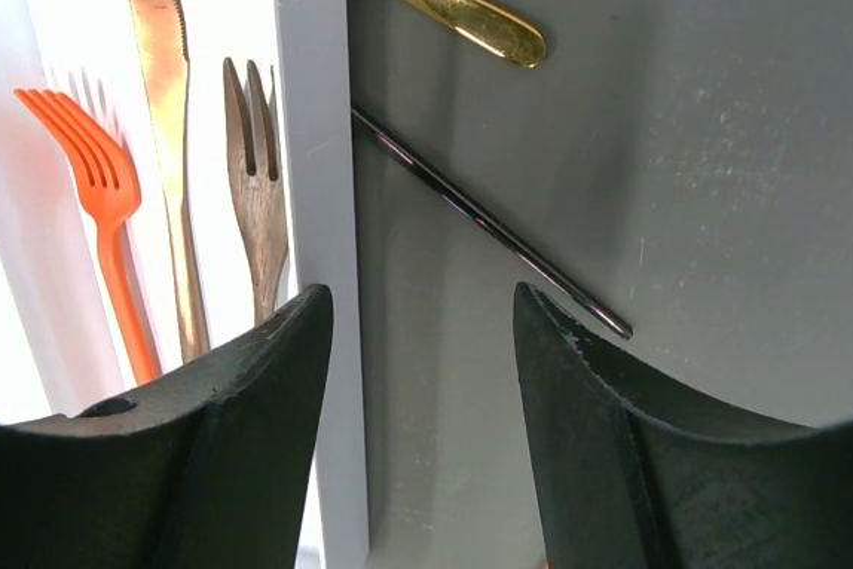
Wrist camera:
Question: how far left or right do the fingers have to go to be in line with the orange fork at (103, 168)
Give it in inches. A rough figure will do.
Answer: 4 inches to the left

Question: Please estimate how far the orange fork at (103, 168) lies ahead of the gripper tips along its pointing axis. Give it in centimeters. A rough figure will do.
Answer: 5 centimeters

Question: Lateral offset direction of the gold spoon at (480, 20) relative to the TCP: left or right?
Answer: right

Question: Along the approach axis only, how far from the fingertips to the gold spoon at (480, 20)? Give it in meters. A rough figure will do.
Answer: 0.05 meters

